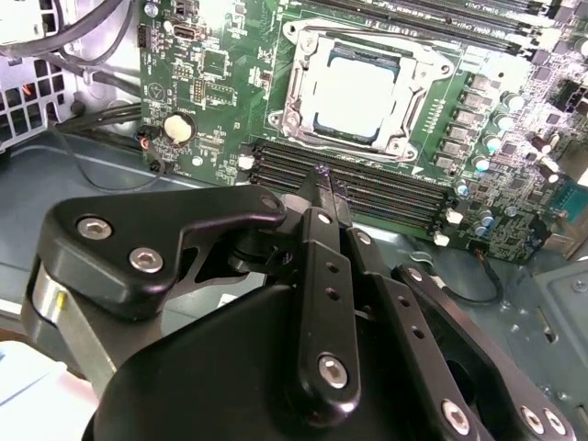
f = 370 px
[request] So how much further back is the cpu seen at (x=357, y=84) than pixel (x=433, y=368), then?
A. 0.092 m
B. 0.148 m
C. 0.237 m
D. 0.057 m
[reply] B
[request] I want to know how far pixel (x=370, y=212) is from the cpu seen at (x=357, y=84).
A. 0.094 m
B. 0.060 m
[reply] A
[request] Please report the distance between the lens and pixel (x=467, y=419).
A. 0.064 m
B. 0.131 m
[reply] A
